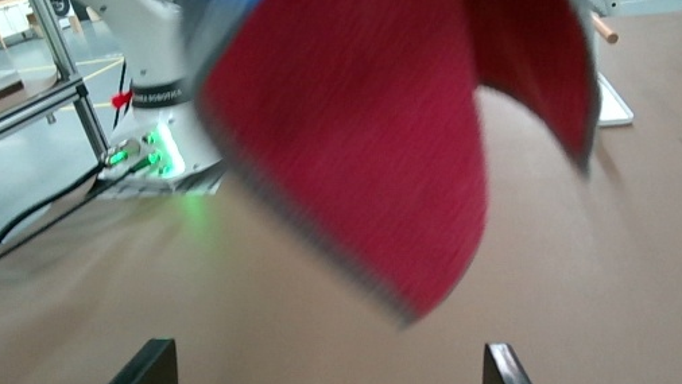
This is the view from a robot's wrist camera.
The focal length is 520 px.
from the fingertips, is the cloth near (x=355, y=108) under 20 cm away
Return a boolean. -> true
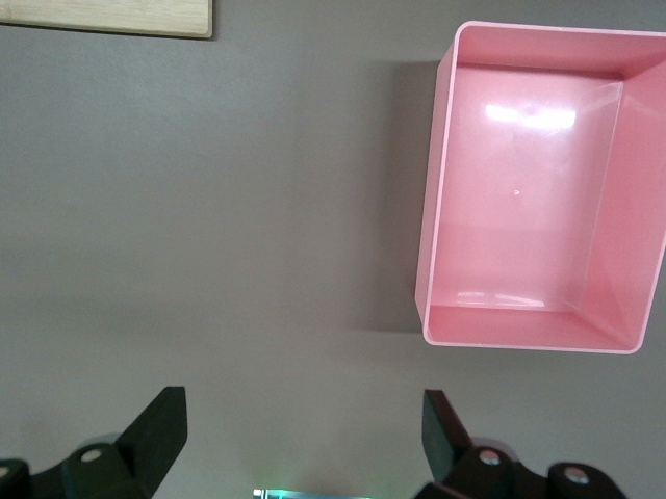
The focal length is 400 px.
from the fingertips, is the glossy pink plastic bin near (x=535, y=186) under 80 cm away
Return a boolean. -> true
